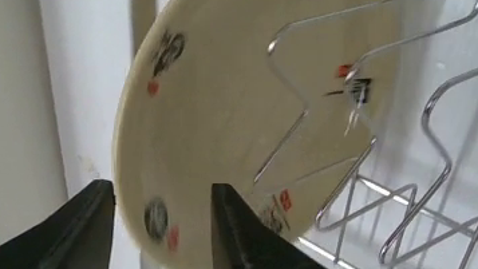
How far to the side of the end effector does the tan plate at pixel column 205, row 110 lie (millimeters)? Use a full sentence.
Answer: I need to move sideways to line up with the tan plate at pixel column 205, row 110, and the move is 16 millimeters to the right.
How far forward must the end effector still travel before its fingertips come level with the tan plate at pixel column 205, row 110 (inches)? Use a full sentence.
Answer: Ignoring sideways offset, the tan plate at pixel column 205, row 110 is ahead of the fingertips along the tool axis by 2.3 inches.
